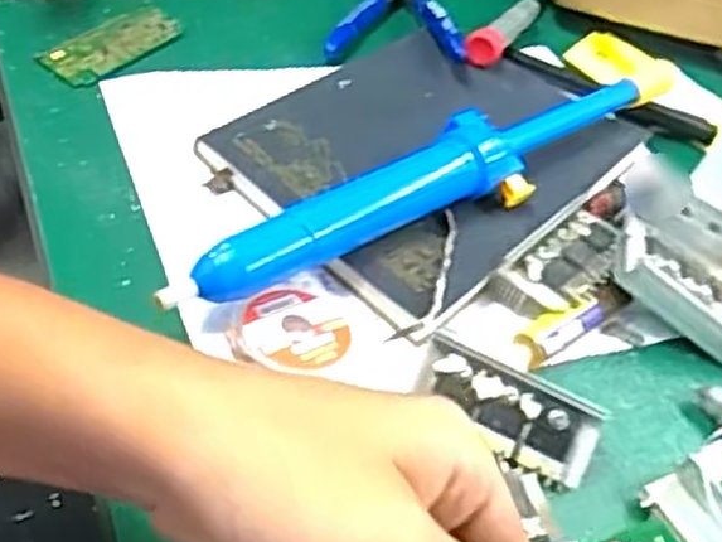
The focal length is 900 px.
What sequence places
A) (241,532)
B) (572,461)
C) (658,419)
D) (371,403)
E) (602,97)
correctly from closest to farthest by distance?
(241,532) < (371,403) < (572,461) < (658,419) < (602,97)

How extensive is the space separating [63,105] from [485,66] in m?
0.247

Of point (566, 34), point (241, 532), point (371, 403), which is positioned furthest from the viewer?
point (566, 34)

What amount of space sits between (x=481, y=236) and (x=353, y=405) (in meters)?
0.204

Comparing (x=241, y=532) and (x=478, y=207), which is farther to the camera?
(x=478, y=207)

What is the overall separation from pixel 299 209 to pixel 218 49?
16.1 centimetres

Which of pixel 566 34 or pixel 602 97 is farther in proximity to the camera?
pixel 566 34

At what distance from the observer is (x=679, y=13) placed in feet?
1.987

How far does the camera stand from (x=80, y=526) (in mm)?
514

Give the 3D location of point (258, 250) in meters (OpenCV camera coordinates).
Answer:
(-0.042, -0.009, 0.368)

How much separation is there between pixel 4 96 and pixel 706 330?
0.349 meters

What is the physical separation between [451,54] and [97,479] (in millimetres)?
355

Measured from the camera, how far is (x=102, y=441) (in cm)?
23.1

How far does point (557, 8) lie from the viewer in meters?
0.625

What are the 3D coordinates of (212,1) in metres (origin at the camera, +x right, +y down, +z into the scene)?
(-0.091, -0.167, 0.538)

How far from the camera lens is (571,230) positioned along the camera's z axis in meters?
0.445

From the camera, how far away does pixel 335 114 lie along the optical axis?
0.474 meters

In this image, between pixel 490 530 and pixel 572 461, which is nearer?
pixel 490 530

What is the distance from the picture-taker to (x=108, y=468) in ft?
0.781

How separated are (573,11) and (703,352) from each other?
26.8 cm

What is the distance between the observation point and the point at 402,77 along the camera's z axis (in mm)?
508

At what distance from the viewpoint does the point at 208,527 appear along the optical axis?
0.232 metres

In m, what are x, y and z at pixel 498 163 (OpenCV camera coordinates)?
(0.063, -0.052, 0.441)
